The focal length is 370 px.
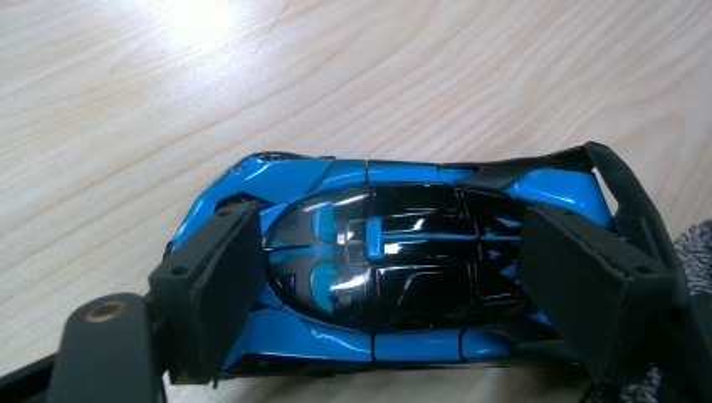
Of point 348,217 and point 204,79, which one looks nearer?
point 348,217

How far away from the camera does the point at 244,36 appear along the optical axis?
0.175m

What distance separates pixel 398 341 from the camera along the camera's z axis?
0.098 meters

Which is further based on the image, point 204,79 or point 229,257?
point 204,79

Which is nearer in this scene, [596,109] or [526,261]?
[526,261]

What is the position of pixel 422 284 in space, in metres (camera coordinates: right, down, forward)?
(0.016, 0.020, 0.090)

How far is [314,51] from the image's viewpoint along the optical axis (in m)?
0.175

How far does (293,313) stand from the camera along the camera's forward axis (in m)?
0.089

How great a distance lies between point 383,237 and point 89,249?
106 millimetres

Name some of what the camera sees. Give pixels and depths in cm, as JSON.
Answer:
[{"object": "blue toy car", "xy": [395, 259], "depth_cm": 8.6}]

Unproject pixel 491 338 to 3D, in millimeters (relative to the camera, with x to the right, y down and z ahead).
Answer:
(37, 37, 98)

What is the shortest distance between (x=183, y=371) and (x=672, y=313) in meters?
0.085

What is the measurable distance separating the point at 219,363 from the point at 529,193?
0.293ft

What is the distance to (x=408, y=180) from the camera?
0.101m

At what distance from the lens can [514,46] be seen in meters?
0.189

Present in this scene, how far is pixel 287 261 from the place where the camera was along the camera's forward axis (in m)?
0.092

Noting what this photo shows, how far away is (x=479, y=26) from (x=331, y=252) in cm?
16.4

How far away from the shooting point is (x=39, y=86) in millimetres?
152
